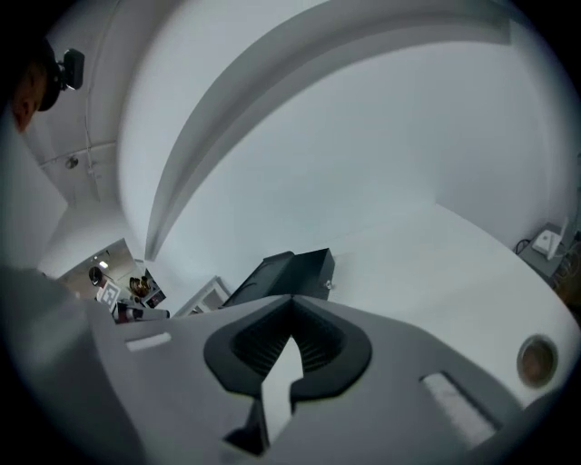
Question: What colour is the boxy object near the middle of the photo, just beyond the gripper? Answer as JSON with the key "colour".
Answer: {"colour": "black"}

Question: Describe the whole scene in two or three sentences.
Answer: A wide fisheye view shows a mostly bare white surface beside pale walls, with part of a gripper filling the bottom of the picture. A dark, boxy object sits near the middle, and a small device with an antenna is at the right edge. Part of a person's head is visible at the upper left, and more of the room can be seen at the lower left.

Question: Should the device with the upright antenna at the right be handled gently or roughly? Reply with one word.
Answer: Gently

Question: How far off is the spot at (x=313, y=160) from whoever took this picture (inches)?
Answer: Its depth is about 16.5in.

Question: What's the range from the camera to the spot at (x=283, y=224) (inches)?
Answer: Maybe 22.3in.

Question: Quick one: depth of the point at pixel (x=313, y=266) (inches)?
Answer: Maybe 15.3in.

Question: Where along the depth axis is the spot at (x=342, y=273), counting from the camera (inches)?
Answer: That's 12.5in.

